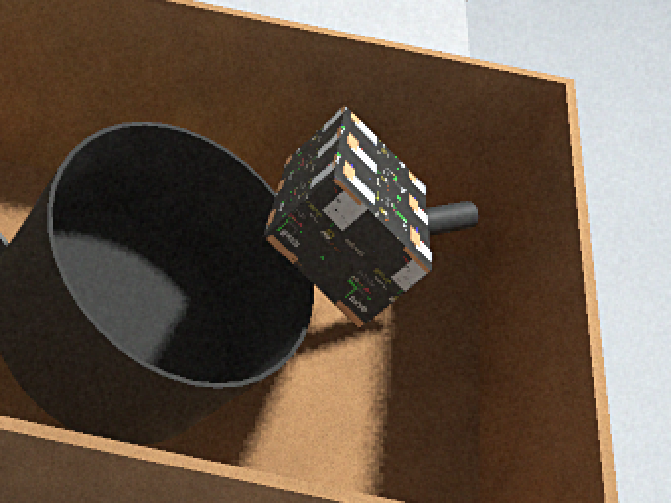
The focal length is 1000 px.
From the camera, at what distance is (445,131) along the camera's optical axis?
33.24 inches

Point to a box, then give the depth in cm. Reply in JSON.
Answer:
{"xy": [352, 219], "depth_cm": 64.9}

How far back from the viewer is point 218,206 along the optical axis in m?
0.758

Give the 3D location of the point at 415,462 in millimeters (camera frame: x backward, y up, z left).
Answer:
(-801, -167, -62)

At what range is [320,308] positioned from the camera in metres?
0.881

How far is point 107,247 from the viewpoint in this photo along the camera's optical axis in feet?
2.478

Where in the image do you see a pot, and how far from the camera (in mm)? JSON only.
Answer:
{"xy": [152, 285], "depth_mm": 764}

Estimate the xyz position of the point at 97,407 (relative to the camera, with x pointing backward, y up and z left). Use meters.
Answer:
(-0.638, -0.102, 0.155)

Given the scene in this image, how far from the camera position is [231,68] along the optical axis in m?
0.813

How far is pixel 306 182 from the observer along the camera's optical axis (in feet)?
2.234

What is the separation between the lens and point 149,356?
0.730 metres

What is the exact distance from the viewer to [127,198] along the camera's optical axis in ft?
2.501
